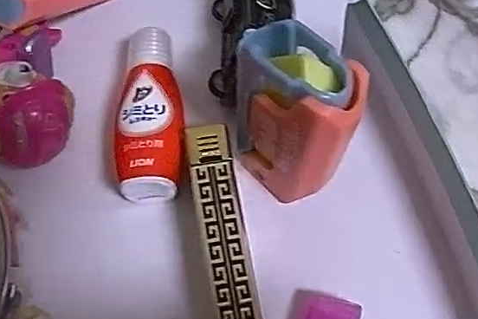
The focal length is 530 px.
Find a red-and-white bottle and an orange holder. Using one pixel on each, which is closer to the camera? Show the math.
Red-and-white bottle: pixel (142, 116), depth ≈ 19.7 cm
Orange holder: pixel (300, 116), depth ≈ 14.8 cm
Comparison: 14.8 < 19.7
Closer to the camera: orange holder
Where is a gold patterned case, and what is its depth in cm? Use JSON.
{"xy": [227, 238], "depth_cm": 17.9}
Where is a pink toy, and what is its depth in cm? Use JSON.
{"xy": [22, 100], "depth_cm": 18.4}
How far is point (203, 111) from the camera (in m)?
0.221
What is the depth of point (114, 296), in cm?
19.2
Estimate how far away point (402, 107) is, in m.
0.204
